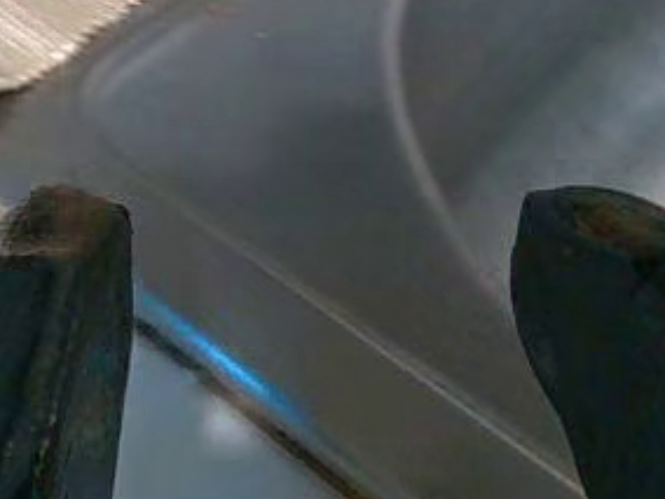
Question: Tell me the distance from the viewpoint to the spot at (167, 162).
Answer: Looks like 162 millimeters.

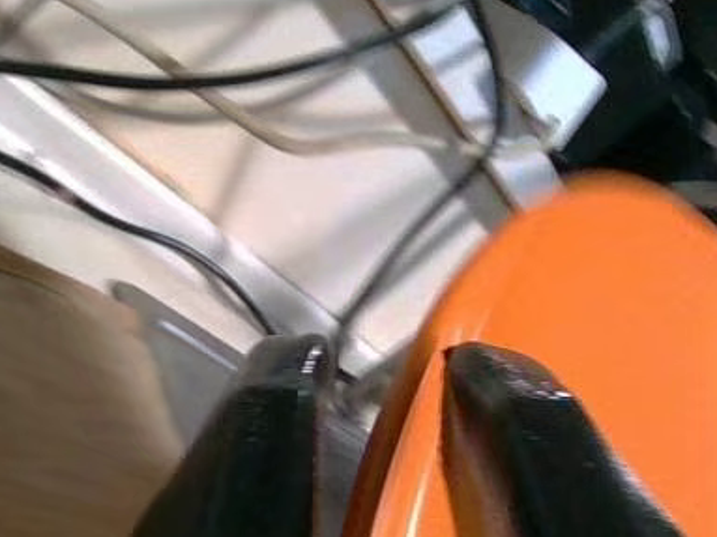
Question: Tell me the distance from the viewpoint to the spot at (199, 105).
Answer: Looks like 438 millimeters.

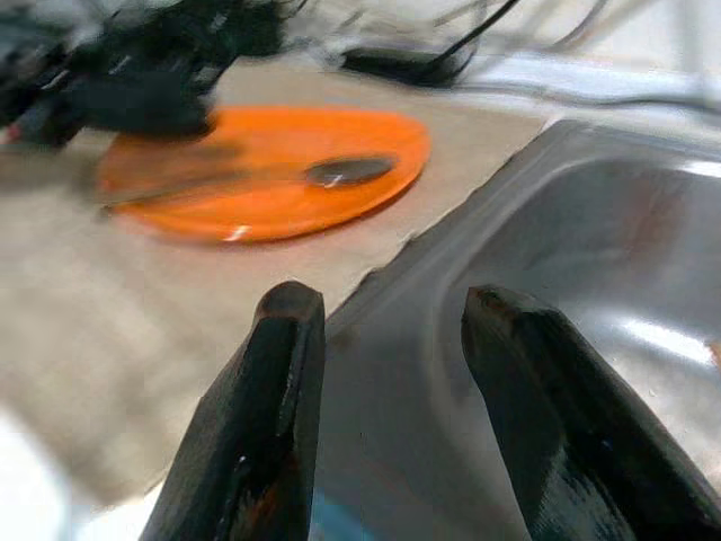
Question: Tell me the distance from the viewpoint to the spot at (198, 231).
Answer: Looks like 240 millimeters.

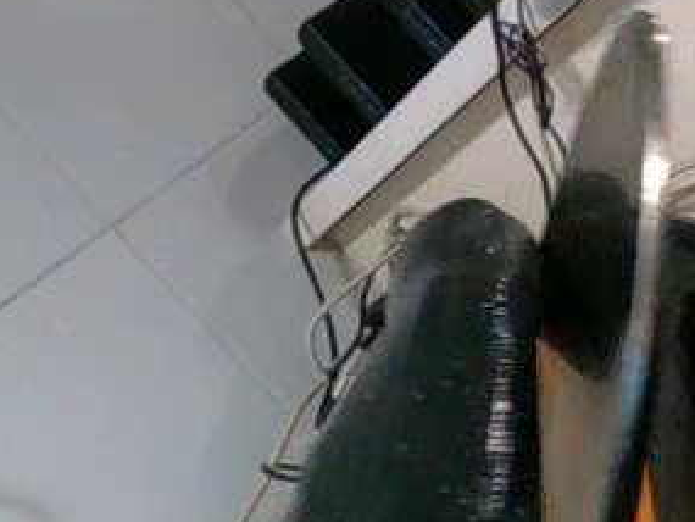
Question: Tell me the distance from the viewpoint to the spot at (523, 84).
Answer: Looks like 702 millimeters.

